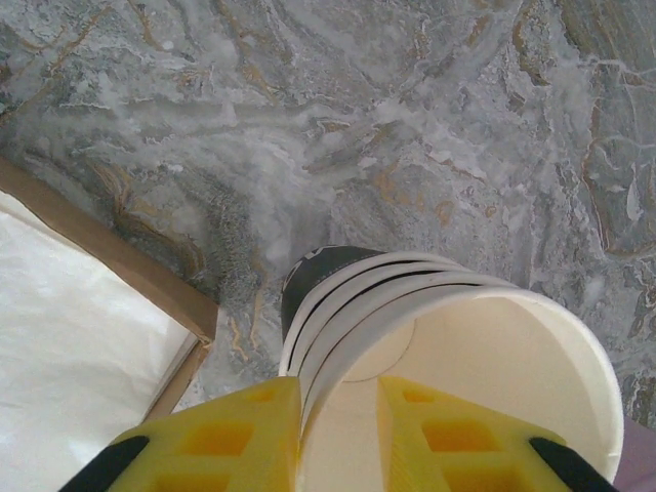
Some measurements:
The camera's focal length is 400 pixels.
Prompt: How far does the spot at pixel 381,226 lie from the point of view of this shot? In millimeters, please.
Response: 253

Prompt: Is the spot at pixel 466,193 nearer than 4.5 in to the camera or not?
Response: No

